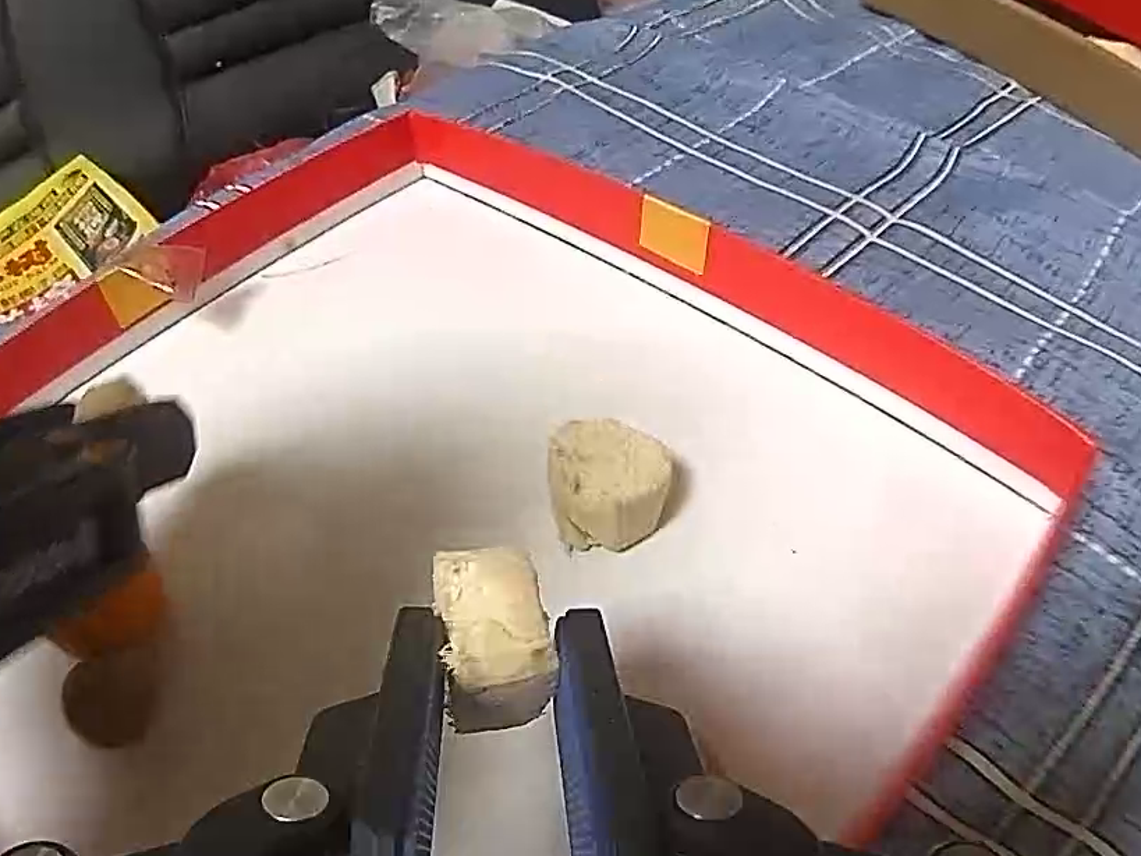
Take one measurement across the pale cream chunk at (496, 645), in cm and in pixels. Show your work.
True span ≈ 2.6 cm
Edges: (481, 550), (510, 726)
Span in pixels = √((510 - 481)² + (726 - 550)²) = 178 px
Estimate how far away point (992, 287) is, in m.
0.238
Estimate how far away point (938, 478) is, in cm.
19.2
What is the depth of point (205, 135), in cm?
98.0
